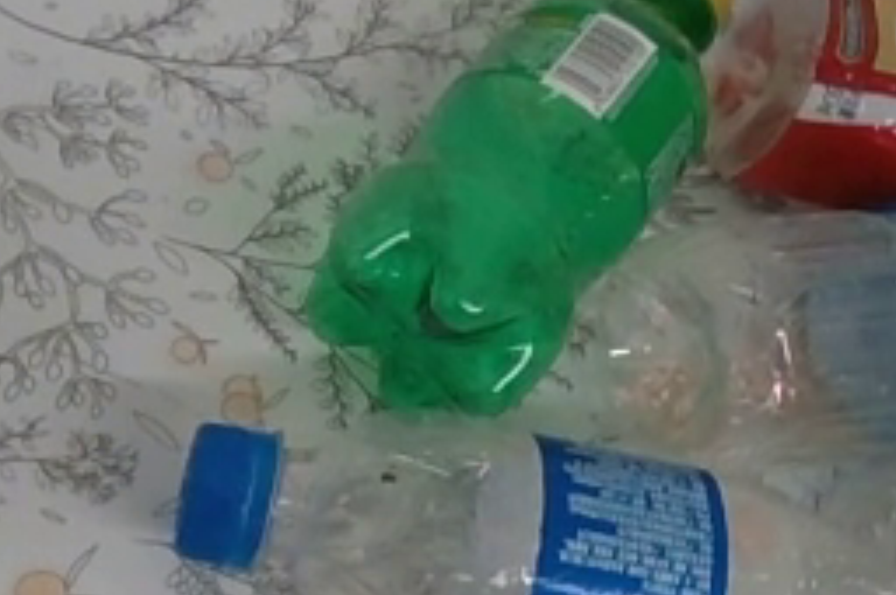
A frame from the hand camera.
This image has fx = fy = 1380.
[request] Which of the green bottle seen at (x=460, y=260) or the blue cap seen at (x=232, y=470) would a compact lightbox less easily hold for photographing?
[reply] the green bottle
[request] To keep the blue cap seen at (x=232, y=470) from colliding with the blue label seen at (x=631, y=568), which sideways direction in the image should it not be moved, right or left?
[reply] right
[request] If the photo were cut along a vertical line running between the green bottle seen at (x=460, y=260) and the blue label seen at (x=631, y=568), which piece would hold the blue label seen at (x=631, y=568), the left or right one?
[reply] right
[request] If the image is covered over from the bottom upward, is the green bottle seen at (x=460, y=260) hidden before the blue cap seen at (x=232, y=470)?
[reply] no
[request] A slot cut to match the width of the blue cap seen at (x=232, y=470) is used for the green bottle seen at (x=460, y=260). Is the slot too wide or too narrow for it?
[reply] too narrow
[request] Where would you grab the blue cap seen at (x=232, y=470), its right or left side, to pull it out toward the nearest side edge of the image?
[reply] left
